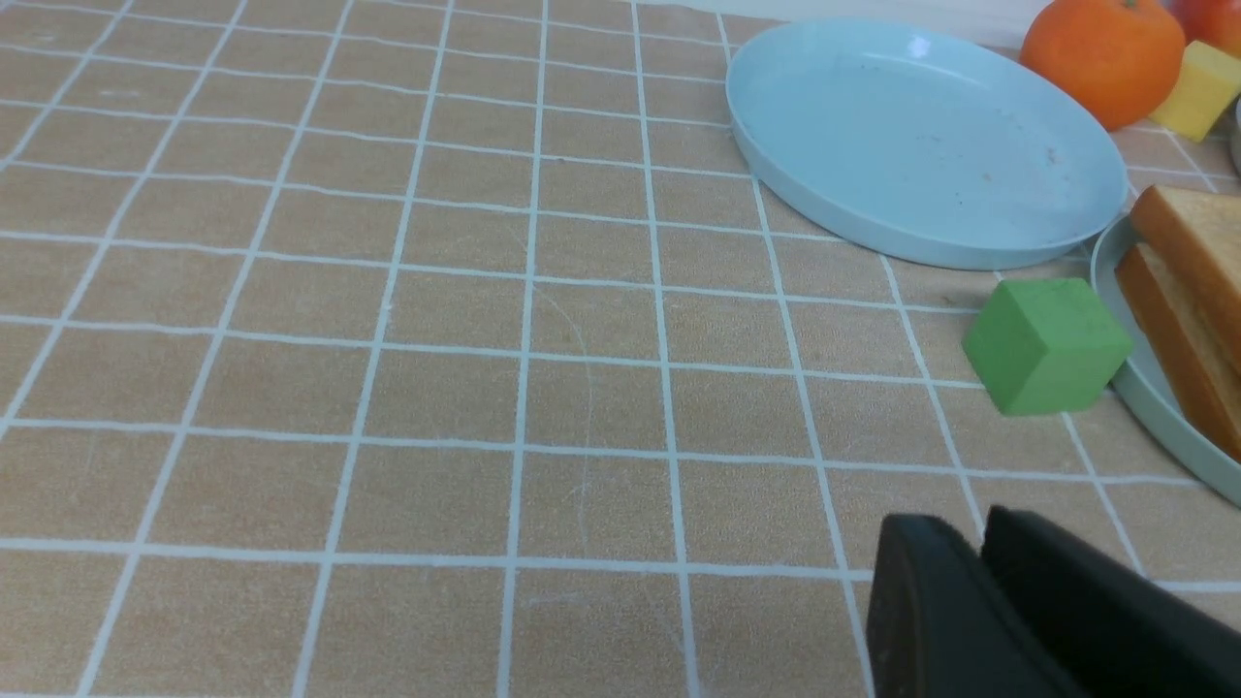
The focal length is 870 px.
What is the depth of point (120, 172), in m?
0.329
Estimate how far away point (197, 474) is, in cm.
24.6
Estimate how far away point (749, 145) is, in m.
0.379
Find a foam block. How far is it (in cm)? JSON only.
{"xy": [1042, 344], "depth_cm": 28.7}
